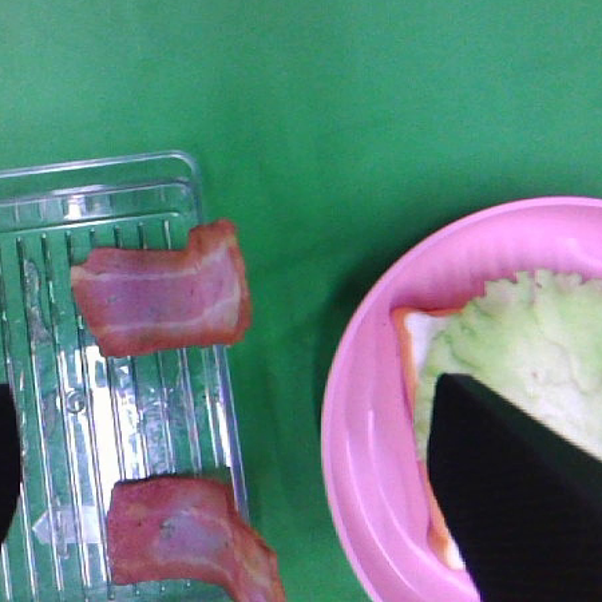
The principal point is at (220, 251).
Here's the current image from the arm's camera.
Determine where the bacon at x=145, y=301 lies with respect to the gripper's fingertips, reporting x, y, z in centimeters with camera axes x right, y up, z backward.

(-3.4, 0.9, -17.3)

